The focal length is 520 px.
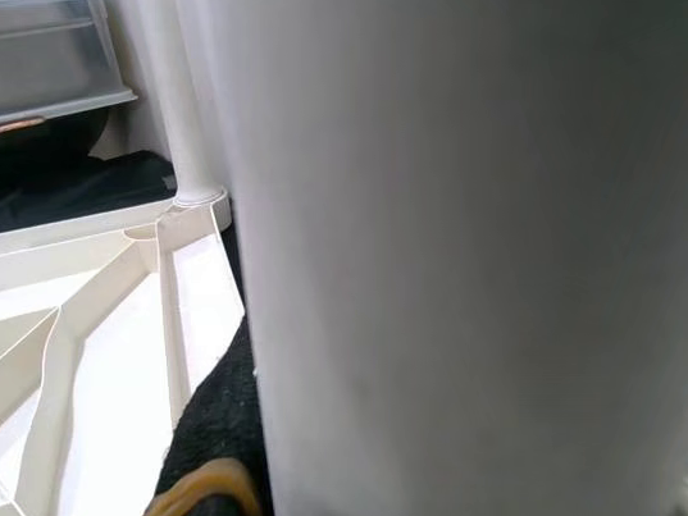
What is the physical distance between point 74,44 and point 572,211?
2.544ft

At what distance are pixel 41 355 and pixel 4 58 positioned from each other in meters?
0.48

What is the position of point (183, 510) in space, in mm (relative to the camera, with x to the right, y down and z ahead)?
(-19, 29, 62)

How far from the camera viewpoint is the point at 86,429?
0.965 ft

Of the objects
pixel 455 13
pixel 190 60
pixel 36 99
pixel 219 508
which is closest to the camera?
pixel 455 13

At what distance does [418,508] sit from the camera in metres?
0.06

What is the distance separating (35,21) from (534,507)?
774mm

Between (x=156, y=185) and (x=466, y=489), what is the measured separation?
2.135 ft

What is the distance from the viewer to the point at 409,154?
4.8cm

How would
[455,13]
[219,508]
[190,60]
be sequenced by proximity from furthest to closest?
[190,60], [219,508], [455,13]

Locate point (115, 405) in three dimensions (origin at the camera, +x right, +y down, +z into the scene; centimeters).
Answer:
(-13.3, 8.6, 31.0)

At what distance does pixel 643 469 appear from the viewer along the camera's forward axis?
60mm

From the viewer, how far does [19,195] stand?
25.46 inches

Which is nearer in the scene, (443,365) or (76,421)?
(443,365)

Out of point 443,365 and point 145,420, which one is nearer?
point 443,365

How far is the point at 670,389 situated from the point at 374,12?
5.0 centimetres

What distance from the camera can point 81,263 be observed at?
1.515ft

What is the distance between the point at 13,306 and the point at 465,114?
18.29 inches

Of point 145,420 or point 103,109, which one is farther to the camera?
point 103,109

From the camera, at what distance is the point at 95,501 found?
9.96 inches

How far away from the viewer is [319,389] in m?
0.06

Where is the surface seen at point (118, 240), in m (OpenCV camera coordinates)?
(-0.204, -0.017, 0.472)

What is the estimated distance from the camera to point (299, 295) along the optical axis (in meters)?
0.06
